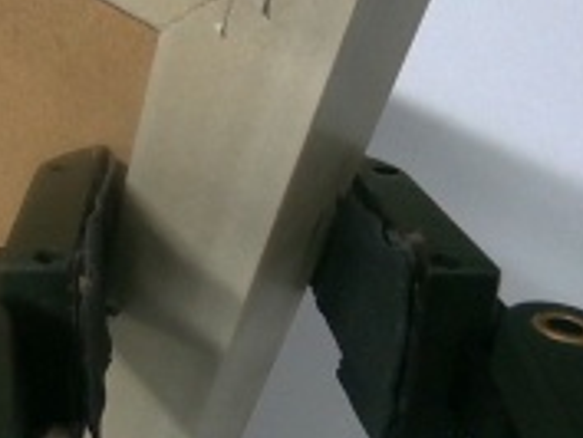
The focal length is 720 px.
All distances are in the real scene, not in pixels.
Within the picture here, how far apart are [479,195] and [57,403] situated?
182 mm

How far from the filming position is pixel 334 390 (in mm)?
211

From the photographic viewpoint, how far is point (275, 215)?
0.277 ft

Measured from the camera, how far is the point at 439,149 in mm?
242

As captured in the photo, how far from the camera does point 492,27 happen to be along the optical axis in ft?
0.86

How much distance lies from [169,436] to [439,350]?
0.141 ft

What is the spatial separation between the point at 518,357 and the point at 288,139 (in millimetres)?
31

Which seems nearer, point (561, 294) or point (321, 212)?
point (321, 212)

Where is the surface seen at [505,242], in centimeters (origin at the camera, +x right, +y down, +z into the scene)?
(6.0, 0.6, 22.6)

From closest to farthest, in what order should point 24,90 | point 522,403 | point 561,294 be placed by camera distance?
point 522,403, point 24,90, point 561,294

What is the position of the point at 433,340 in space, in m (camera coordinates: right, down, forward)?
(0.014, 0.012, 0.078)

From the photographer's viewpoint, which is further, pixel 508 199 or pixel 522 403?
pixel 508 199

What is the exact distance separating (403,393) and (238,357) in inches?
0.96

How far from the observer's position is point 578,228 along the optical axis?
0.23 meters

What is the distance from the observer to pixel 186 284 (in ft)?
0.31

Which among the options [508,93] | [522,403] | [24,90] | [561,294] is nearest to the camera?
[522,403]

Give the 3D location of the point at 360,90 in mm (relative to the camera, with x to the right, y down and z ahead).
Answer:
(8, -15, 85)

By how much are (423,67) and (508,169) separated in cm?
4.7

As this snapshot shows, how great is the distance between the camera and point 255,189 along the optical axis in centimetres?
8.5

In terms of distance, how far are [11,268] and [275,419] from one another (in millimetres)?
150

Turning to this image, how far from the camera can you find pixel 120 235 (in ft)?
0.32

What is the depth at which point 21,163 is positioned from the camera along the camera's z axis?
12.7 cm

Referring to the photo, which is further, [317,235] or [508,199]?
[508,199]
